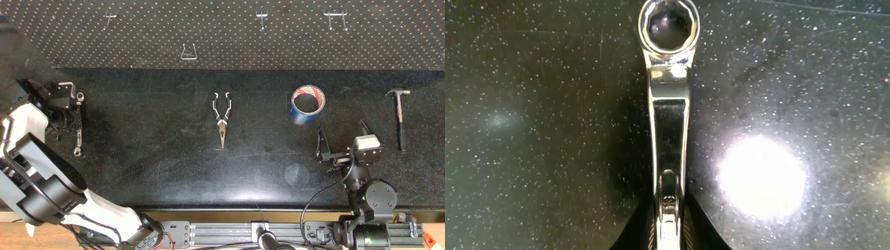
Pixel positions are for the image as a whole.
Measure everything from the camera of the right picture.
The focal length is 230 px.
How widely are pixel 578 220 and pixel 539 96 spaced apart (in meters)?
0.06

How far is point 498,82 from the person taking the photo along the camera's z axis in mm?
99

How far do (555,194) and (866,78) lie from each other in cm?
14.8

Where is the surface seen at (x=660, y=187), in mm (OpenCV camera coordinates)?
(-1, 27, 99)

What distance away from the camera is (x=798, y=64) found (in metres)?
0.10

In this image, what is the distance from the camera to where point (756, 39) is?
3.69 inches

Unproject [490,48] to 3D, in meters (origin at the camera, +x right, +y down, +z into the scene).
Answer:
(-0.075, -0.033, 0.097)

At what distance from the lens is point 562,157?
103mm

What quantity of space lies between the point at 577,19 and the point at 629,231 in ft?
0.28

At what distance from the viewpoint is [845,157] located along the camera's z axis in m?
0.10

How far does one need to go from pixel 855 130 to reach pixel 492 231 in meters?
0.18

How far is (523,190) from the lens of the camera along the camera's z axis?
107mm

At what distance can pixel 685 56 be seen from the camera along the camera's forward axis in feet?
0.30

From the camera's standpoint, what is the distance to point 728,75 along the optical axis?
0.315 ft
